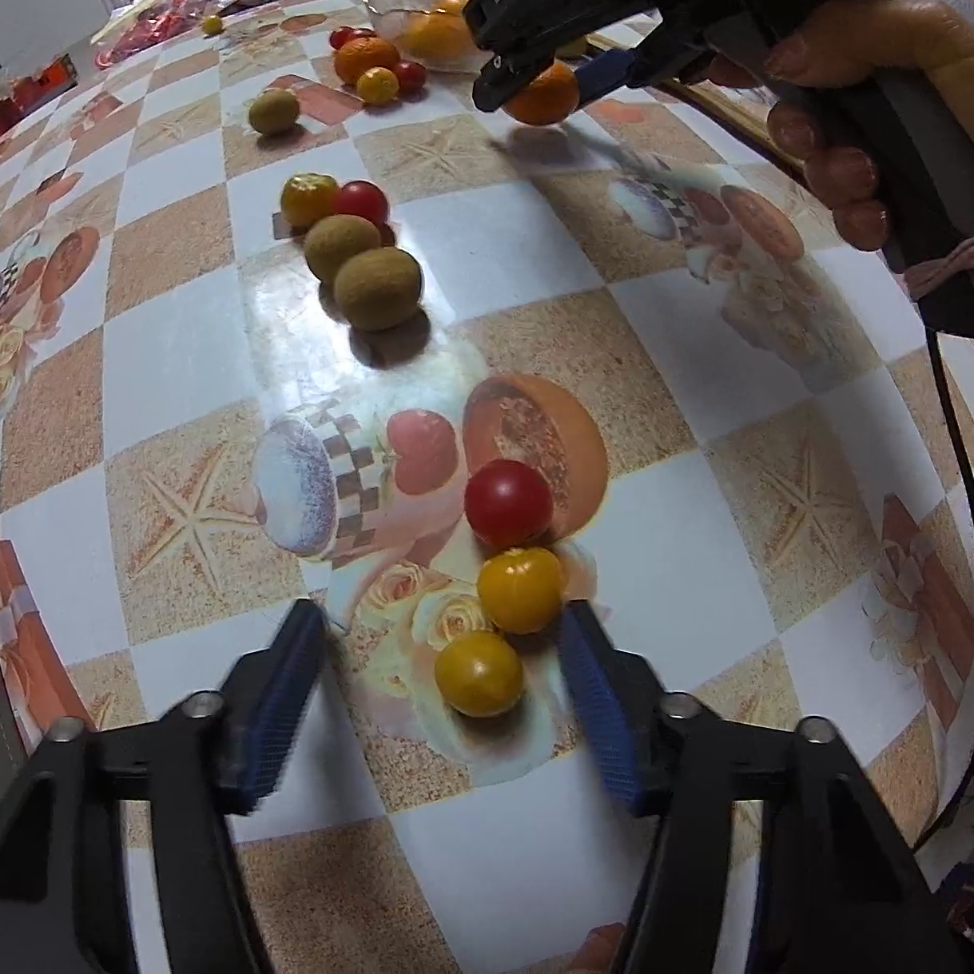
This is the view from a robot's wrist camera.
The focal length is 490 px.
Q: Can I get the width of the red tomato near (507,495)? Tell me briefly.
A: Just about 22 millimetres.
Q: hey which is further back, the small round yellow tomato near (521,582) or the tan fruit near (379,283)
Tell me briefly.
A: The tan fruit is the farther one.
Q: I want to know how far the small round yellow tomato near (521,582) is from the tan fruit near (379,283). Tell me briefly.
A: Straight line: 94 millimetres.
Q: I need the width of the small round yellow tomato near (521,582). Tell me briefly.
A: Roughly 21 millimetres.
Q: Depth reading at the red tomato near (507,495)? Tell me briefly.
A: Around 120 millimetres.
